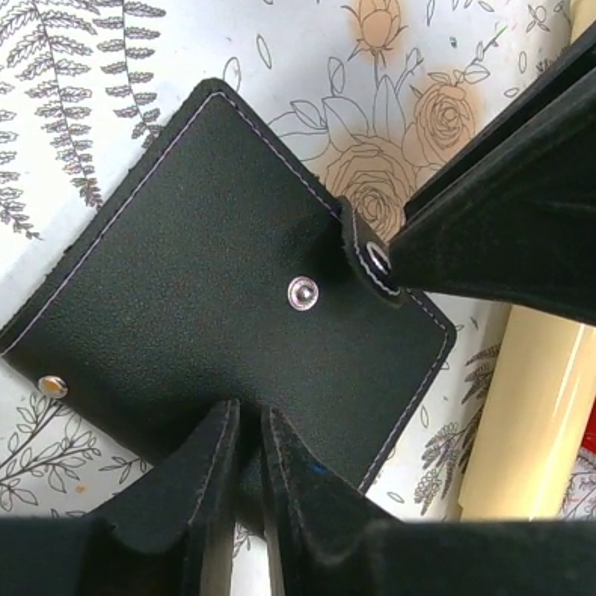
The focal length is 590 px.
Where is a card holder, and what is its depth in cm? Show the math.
Pixel: (168, 317)
Endpoints: (145, 457), (346, 207)
Size in the image = √((346 − 145)² + (457 − 207)²) = 321 px
Physical size ≈ 8.1 cm
Depth = focal length × physical size / size in the image = 590 × 8.1 / 321 = 14.9 cm
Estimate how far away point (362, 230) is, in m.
0.152
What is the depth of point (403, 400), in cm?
17.3
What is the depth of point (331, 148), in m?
0.174
